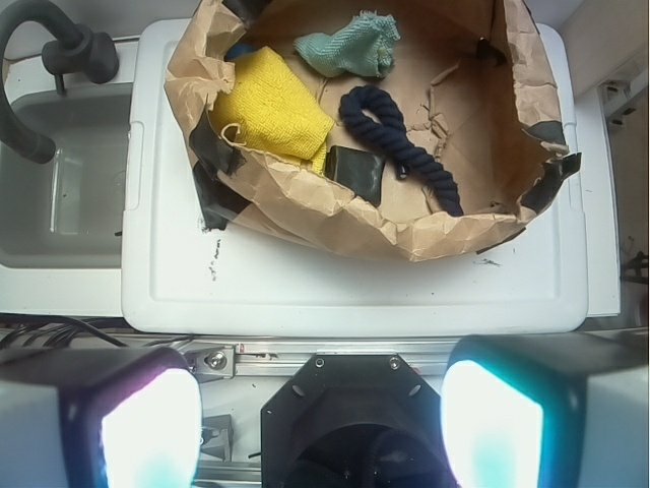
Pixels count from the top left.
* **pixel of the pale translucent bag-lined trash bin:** Not in view
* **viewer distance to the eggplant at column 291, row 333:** Can't see any eggplant
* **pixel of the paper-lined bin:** column 306, row 208
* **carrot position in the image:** No carrot in this image
